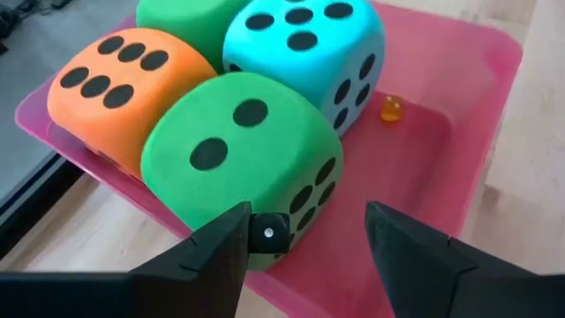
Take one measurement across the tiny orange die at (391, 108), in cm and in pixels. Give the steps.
True size ≈ 2.0 cm
Opposite edges: (391, 95), (391, 122)
Apparent size = 122 − 95 = 27 px
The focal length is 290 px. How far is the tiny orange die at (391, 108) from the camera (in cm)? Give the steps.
Depth = focal length × true size / apparent size = 290 × 2.0 / 27 = 21.5 cm
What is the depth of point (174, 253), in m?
0.066
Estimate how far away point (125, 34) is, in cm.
17.8
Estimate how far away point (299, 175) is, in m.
0.125
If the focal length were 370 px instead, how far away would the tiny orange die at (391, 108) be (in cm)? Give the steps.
Depth = focal length × true size / apparent size = 370 × 2.0 / 27 = 27.4 cm
